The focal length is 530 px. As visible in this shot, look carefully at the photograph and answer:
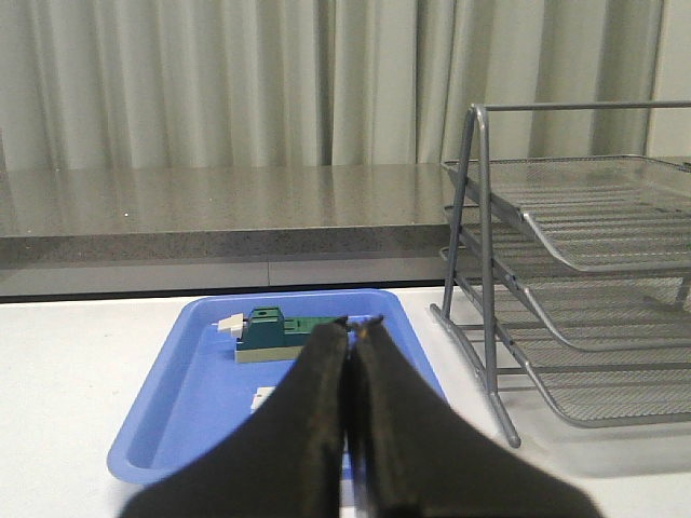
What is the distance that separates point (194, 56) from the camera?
1.180 m

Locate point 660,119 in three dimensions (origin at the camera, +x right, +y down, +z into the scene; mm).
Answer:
(759, -280, 1291)

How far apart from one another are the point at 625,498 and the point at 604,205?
29.3 cm

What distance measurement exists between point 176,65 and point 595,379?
1072 millimetres

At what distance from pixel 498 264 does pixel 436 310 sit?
0.715 ft

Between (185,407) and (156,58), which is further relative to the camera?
(156,58)

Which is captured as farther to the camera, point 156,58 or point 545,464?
point 156,58

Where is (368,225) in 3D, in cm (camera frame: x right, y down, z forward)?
(3.1, -1.4, 74.5)

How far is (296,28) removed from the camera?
1199mm

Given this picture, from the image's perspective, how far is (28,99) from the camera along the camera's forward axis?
1.214m

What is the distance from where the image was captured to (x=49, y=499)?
1.268 feet

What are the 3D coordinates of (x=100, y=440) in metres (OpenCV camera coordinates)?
(-0.206, 0.173, 0.449)

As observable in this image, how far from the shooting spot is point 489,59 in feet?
4.048

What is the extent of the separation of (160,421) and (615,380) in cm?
41.5

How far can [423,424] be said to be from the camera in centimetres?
7.5

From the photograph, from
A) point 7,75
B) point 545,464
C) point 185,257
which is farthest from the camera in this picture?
point 7,75

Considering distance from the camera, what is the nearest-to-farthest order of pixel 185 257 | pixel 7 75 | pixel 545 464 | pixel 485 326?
pixel 545 464 < pixel 485 326 < pixel 185 257 < pixel 7 75

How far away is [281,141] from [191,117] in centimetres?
21.2

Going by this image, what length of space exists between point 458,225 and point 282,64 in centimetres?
81.2

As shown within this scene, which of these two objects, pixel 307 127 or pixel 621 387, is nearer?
pixel 621 387

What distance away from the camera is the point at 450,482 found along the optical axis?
0.203ft

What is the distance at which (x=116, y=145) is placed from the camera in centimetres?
127.2

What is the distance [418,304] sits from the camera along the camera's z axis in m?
0.707
